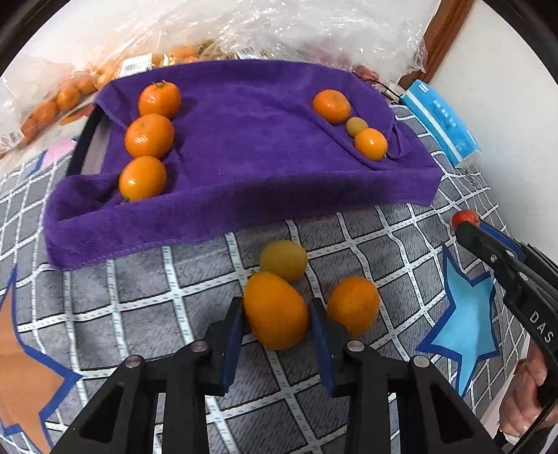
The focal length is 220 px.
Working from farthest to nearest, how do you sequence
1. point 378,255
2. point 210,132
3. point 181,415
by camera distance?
point 210,132, point 378,255, point 181,415

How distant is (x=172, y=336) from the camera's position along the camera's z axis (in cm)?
10.6

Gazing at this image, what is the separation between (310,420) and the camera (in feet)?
0.300

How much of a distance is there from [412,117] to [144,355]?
43.3cm

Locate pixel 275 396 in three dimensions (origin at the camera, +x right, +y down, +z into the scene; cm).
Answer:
(-0.2, 9.3, 9.9)

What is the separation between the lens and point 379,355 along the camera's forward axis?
0.066m

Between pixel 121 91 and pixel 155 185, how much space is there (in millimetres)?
169

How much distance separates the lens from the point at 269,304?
10.2 centimetres

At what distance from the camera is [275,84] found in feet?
0.782

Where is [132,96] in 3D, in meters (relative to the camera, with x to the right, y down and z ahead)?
(-0.161, -0.151, 0.182)

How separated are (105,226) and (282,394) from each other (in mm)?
137

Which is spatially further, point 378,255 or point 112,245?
point 378,255

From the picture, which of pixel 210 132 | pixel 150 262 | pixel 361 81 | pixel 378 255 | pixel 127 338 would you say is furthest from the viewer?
pixel 361 81

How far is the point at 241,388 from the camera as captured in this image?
9.9cm

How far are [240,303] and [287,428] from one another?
0.079 m

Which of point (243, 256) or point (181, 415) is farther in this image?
point (243, 256)

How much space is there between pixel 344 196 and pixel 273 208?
5.4cm

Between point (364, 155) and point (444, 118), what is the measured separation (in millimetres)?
215

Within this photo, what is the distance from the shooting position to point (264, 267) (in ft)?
0.412

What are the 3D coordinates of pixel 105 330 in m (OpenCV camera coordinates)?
(-0.105, 0.060, 0.095)

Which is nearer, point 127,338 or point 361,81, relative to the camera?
point 127,338

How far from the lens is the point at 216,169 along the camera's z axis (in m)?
0.163

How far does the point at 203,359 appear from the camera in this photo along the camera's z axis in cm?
6.7
